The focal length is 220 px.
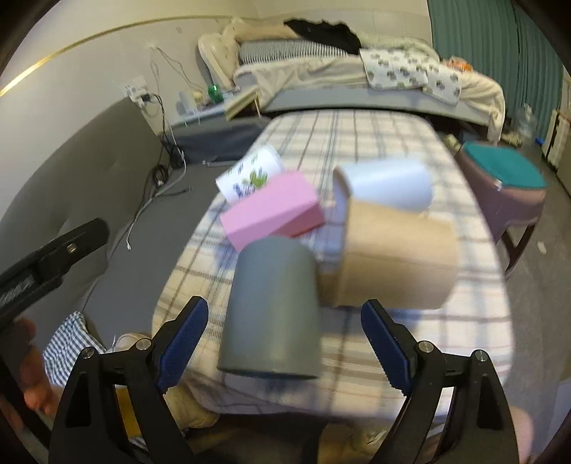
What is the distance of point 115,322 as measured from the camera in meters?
0.446

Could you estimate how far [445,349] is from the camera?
0.439 feet

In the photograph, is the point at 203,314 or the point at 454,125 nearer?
the point at 203,314

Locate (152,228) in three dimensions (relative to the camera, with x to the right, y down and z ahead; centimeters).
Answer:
(-45.1, -3.8, 65.3)

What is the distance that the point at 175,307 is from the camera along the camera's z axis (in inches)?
8.50

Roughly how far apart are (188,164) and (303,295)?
3.187 feet

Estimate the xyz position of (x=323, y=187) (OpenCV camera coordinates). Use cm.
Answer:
(5.3, -7.2, 29.6)

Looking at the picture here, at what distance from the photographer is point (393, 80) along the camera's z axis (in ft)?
3.155

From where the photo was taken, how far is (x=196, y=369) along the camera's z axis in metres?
0.168

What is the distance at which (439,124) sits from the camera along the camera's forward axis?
4.081 feet

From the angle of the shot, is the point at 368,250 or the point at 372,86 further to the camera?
the point at 372,86

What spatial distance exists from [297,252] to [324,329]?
7.4 centimetres

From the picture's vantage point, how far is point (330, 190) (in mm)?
289

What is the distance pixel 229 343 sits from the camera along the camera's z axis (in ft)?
0.390

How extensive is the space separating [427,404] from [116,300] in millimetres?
719

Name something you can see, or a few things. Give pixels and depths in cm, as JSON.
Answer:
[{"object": "table", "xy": [374, 143], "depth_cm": 35.5}, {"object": "tan cup", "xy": [395, 261], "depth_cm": 12.3}, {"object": "grey cup", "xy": [273, 314], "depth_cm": 12.3}]

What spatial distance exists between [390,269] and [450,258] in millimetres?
48

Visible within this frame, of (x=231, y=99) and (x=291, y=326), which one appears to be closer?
(x=291, y=326)
